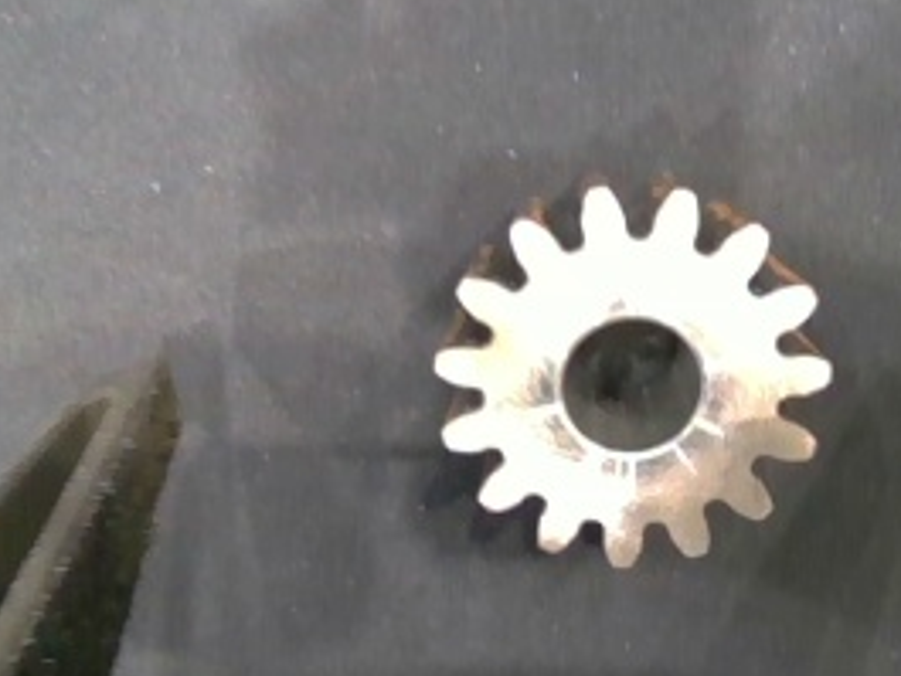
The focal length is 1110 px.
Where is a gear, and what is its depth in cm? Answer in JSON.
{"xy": [630, 283], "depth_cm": 11.8}
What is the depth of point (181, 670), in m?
0.161
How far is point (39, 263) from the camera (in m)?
0.144
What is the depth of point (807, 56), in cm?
12.8
